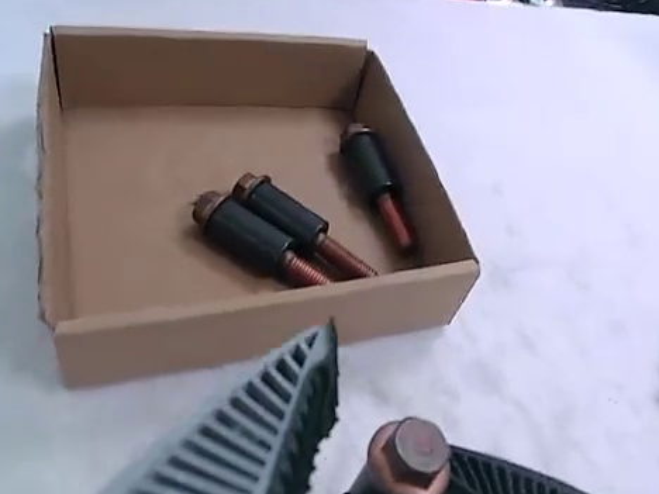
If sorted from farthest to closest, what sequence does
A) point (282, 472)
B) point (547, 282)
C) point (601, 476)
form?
point (547, 282)
point (601, 476)
point (282, 472)

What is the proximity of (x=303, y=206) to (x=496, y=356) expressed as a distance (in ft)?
0.34

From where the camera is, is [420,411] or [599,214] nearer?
[420,411]

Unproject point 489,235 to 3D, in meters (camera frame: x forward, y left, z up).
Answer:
(0.303, -0.077, 0.005)

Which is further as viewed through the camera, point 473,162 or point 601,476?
point 473,162

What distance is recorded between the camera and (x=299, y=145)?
314mm

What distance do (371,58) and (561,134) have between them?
0.13m

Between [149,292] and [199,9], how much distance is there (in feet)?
0.64

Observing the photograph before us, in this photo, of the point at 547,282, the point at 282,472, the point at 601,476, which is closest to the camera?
the point at 282,472

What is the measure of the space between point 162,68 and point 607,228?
9.31 inches

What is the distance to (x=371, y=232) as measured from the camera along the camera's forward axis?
288 millimetres

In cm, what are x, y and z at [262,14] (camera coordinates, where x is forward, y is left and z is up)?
(37.8, 4.0, 13.9)

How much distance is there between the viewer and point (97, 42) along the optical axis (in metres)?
0.29

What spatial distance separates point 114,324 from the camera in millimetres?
203

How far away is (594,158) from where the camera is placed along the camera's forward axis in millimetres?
357

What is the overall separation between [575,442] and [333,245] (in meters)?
0.12

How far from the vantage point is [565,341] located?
27.4cm

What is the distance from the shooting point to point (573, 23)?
17.75 inches

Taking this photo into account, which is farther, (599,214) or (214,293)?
(599,214)

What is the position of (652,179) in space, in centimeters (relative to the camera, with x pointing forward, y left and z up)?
(35.6, -18.7, 3.9)

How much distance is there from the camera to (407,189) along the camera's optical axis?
289 millimetres

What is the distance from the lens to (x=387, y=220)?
28.9cm
